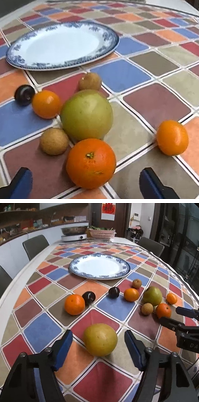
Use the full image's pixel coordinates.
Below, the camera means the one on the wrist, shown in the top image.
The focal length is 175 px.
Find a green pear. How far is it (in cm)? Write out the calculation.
Position in the image: (86, 115)
Edges: (60, 118), (112, 112)
Apparent span = sqrt((112 - 60)**2 + (118 - 112)**2) = 52 px
True span ~ 4.6 cm
Distance = focal length * true span / apparent span = 175 * 4.6 / 52 = 15.5 cm
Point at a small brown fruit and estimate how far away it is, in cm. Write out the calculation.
Position in the image: (54, 141)
Edges: (39, 141), (69, 141)
Apparent span = 69 - 39 = 30 px
True span ~ 2.8 cm
Distance = focal length * true span / apparent span = 175 * 2.8 / 30 = 16.3 cm
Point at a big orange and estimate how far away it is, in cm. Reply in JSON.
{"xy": [91, 163], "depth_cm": 12.4}
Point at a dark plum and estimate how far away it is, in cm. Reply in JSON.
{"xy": [24, 95], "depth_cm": 19.9}
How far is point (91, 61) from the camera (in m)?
0.27
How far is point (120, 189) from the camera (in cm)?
13.9
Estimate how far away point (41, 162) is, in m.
0.16
